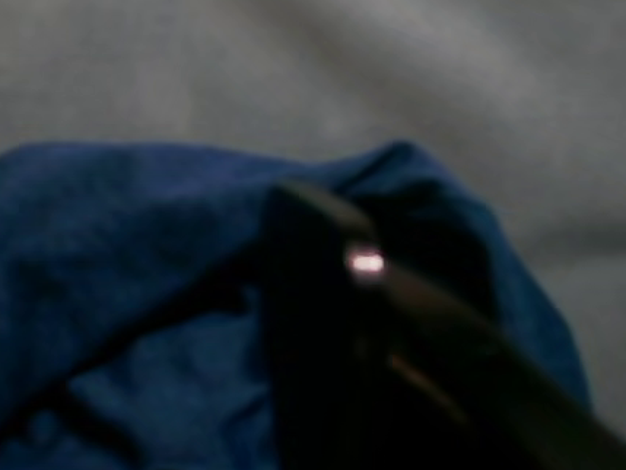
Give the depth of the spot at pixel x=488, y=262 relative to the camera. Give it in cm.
Estimated at 20.6 cm.
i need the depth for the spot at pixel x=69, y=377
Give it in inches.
Around 8.2 in.
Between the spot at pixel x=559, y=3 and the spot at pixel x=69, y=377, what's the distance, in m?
That's roughly 0.181 m.
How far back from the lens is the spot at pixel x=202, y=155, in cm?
The camera is 23.1 cm from the spot at pixel x=202, y=155.
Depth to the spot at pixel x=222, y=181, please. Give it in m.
I'd estimate 0.224 m.
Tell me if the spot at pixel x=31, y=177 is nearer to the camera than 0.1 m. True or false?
false
